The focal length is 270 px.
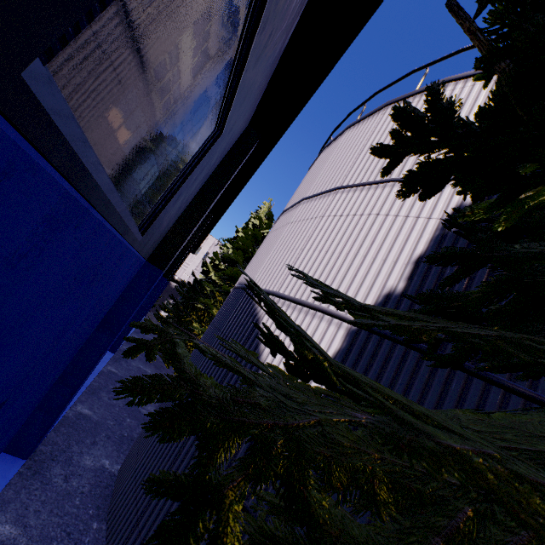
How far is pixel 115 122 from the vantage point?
1997 millimetres

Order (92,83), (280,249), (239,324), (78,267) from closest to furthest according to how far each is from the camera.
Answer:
(92,83)
(78,267)
(239,324)
(280,249)

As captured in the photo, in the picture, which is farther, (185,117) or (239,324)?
(239,324)

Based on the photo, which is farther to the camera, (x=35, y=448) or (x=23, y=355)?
(x=35, y=448)

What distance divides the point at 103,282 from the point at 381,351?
437 cm

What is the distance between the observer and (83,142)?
1.57m

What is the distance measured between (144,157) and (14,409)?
4596 mm

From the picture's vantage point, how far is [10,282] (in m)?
1.83

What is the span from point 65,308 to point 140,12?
3179 millimetres

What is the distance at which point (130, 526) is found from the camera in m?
5.05

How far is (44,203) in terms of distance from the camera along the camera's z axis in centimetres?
161

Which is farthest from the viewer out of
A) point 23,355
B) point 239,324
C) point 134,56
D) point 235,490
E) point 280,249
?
point 280,249

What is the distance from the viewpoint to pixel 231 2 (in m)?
2.45

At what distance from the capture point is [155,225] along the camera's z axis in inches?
201

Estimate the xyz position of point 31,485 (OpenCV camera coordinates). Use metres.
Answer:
(-4.95, 4.39, 5.61)

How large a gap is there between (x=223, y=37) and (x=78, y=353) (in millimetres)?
6967

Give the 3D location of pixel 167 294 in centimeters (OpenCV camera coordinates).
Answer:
(-1627, 336, 4216)

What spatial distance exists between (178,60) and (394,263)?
13.2ft

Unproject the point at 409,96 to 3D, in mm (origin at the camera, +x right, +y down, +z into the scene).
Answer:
(3491, -4492, 6961)

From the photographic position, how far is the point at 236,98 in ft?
14.5

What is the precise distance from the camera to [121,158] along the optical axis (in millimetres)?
2455

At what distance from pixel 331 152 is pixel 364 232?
466 cm

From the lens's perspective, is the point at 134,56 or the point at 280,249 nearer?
the point at 134,56
